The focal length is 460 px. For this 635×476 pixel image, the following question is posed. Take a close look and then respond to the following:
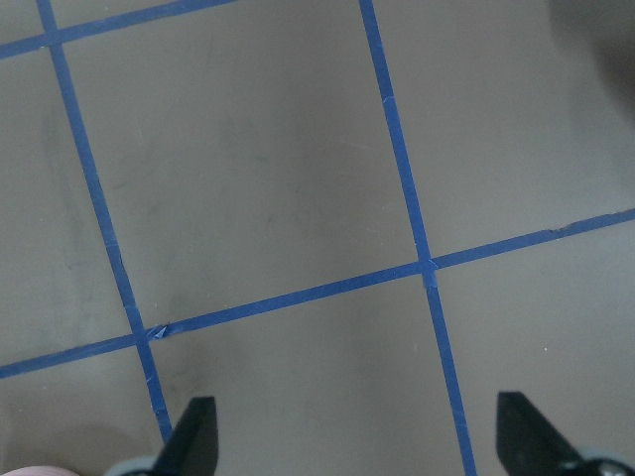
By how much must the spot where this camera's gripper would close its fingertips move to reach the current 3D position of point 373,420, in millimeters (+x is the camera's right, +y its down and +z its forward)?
(33, 92, 220)

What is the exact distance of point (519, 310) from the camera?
378 mm

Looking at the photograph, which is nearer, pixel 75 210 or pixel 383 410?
pixel 75 210

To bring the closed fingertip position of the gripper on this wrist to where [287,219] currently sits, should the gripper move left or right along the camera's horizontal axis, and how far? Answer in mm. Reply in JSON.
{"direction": "left", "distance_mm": 37}

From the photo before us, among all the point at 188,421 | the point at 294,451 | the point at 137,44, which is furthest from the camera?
the point at 294,451

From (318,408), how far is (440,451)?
0.110 m

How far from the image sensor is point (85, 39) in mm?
344

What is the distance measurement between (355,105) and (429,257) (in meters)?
0.133

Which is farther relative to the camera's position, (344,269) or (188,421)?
(344,269)

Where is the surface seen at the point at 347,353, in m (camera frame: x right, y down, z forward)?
(0.023, 0.093, 0.375)

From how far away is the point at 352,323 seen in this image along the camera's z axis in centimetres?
37.3

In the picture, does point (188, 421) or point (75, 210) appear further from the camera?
point (75, 210)

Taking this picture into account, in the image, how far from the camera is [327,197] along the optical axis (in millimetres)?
363

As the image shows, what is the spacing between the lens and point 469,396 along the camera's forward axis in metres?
0.383

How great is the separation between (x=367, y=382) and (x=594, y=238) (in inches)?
8.66

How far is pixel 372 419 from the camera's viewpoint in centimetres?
38.0

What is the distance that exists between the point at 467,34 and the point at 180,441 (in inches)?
13.89

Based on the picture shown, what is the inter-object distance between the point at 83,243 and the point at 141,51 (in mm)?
154

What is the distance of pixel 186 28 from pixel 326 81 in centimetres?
11.3

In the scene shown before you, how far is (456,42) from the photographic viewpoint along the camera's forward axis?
35.7cm

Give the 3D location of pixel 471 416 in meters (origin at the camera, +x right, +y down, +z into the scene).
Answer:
(0.128, 0.148, 0.385)

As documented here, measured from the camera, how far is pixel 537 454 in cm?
11.9

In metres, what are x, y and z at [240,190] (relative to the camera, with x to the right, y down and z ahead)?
(-0.061, -0.038, 0.359)

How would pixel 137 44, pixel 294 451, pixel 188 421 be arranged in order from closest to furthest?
pixel 188 421 < pixel 137 44 < pixel 294 451

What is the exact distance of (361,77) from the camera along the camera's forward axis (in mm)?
356

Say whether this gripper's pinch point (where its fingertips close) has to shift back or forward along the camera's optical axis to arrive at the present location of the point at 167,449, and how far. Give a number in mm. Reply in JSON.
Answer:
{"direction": "back", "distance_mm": 47}

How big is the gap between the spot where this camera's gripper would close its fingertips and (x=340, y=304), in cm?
21.1
